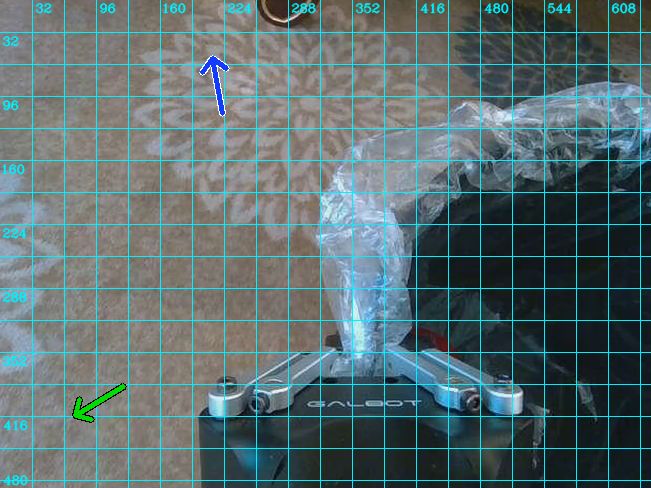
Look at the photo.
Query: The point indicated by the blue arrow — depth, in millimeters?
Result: 591 mm
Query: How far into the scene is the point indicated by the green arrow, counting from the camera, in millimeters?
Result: 376 mm
